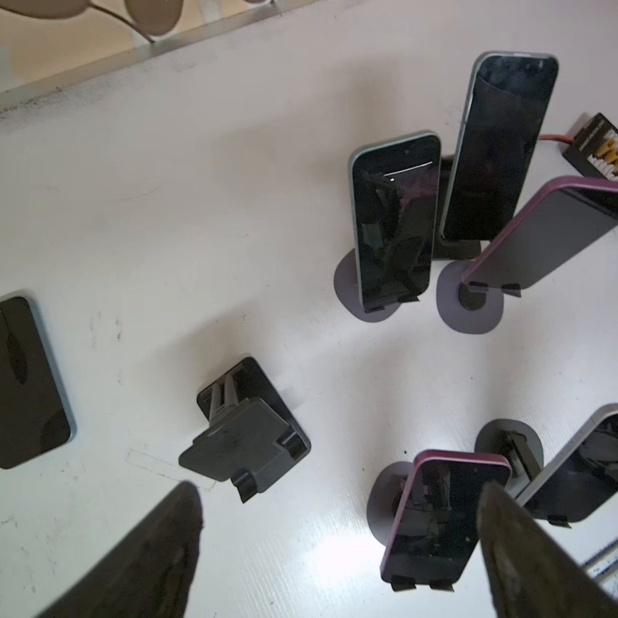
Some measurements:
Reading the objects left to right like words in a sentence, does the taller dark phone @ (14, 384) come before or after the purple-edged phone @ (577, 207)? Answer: Before
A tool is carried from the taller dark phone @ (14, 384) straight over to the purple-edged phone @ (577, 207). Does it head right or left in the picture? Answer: Right
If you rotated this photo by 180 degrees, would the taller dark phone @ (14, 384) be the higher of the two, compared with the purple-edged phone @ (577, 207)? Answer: Yes
